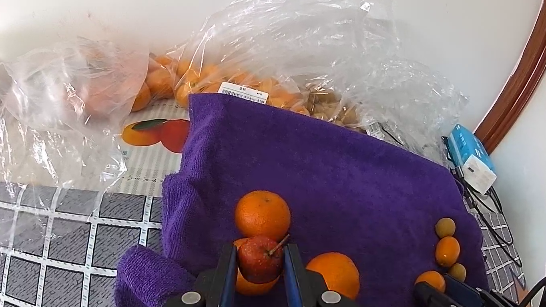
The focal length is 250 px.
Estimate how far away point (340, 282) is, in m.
0.14
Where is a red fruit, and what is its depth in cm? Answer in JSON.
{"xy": [259, 267], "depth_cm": 10.8}
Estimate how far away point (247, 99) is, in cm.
24.5
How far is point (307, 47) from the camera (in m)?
0.28
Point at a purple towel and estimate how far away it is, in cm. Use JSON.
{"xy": [364, 198], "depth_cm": 24.6}
